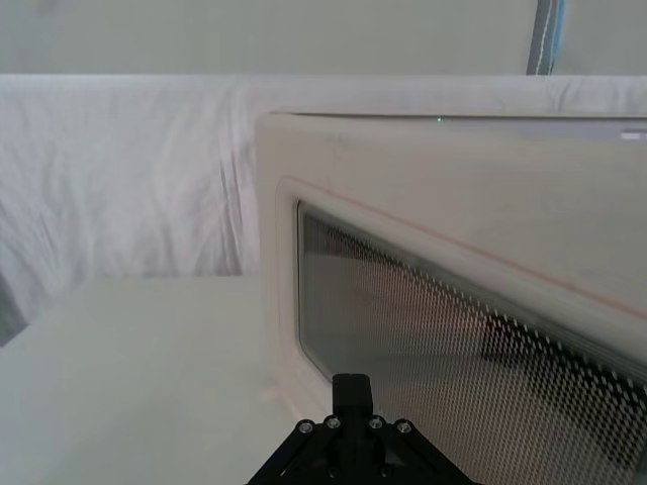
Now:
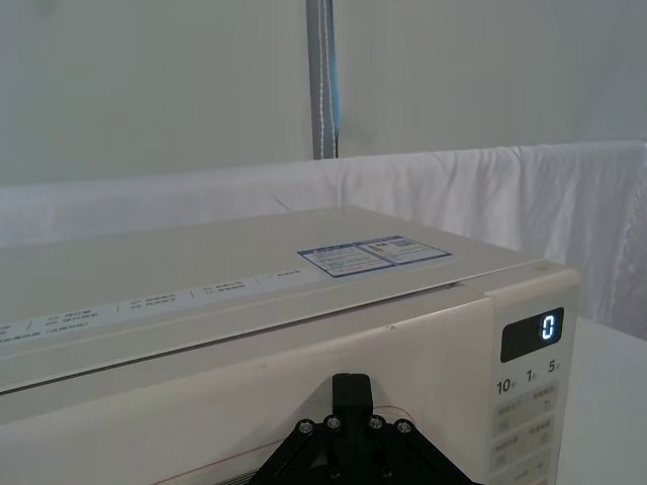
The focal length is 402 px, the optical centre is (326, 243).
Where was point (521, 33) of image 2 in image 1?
out of view
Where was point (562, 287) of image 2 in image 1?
out of view
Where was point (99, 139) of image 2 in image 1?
[358, 57]
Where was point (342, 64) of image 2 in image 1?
out of view
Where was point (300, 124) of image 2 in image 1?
[519, 53]
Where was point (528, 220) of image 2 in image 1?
out of view
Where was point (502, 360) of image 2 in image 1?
out of view
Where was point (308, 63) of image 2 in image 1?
out of view
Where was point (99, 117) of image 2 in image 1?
[361, 39]
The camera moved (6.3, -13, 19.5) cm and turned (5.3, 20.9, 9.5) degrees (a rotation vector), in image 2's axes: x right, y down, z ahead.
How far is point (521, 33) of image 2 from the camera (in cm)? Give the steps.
Same point in image 1: out of view, so can't triangulate
Depth ≈ 95.4 cm
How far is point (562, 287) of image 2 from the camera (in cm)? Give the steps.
Same point in image 1: out of view, so can't triangulate
Depth ≈ 23.8 cm
